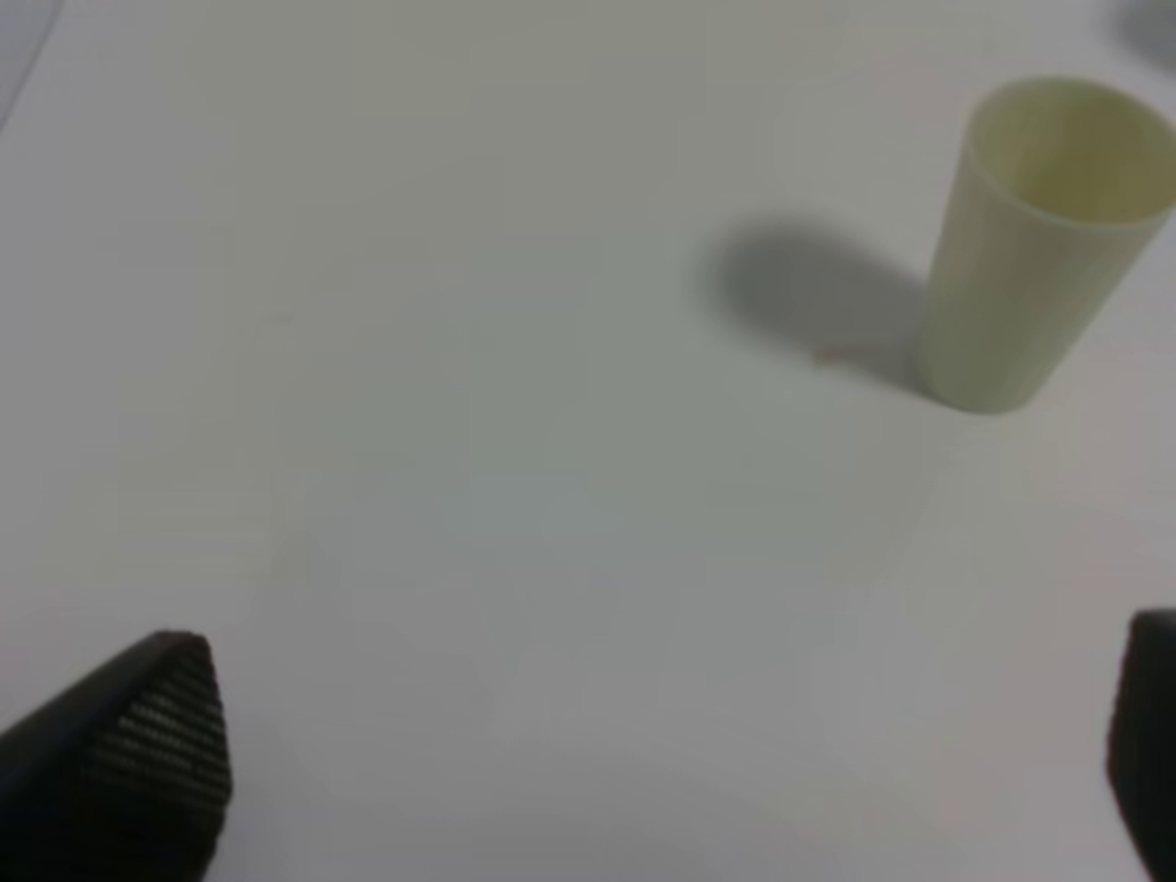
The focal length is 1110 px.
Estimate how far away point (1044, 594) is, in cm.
36.1
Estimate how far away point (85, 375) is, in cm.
41.6
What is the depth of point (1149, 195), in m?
0.345
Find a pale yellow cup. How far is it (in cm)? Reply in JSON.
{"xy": [1062, 192], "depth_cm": 37.1}
